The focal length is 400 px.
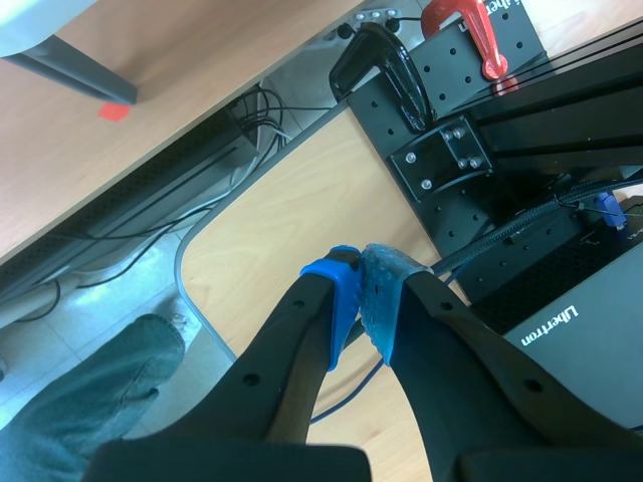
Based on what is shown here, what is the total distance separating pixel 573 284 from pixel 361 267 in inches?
12.41

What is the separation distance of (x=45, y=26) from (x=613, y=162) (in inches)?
11.59

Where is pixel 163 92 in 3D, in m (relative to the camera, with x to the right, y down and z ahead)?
(-0.155, -0.151, 0.376)

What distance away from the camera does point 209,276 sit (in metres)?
0.398

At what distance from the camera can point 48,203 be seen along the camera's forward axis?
0.385 meters

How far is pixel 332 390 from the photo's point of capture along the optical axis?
43.4 cm

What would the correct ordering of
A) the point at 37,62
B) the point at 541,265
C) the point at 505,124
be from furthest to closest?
the point at 541,265
the point at 505,124
the point at 37,62

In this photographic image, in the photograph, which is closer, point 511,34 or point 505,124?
point 505,124

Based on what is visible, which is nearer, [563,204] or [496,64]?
[563,204]

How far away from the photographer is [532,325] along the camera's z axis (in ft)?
1.165

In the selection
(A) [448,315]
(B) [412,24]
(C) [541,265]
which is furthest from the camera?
(B) [412,24]

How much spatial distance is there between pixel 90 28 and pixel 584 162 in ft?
1.373

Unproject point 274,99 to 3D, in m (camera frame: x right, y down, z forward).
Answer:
(-0.131, -0.392, 1.031)

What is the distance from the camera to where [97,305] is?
113.9 cm

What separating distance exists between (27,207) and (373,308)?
1.329ft

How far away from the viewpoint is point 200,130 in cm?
53.2

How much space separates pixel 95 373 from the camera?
2.514 ft

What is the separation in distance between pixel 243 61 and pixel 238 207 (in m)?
0.140

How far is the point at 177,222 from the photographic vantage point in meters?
1.067

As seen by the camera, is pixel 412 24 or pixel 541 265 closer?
pixel 541 265

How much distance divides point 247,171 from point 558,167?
90.6cm

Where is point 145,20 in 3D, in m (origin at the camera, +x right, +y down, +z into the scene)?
(-0.166, -0.212, 0.361)

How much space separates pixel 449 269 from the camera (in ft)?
1.249
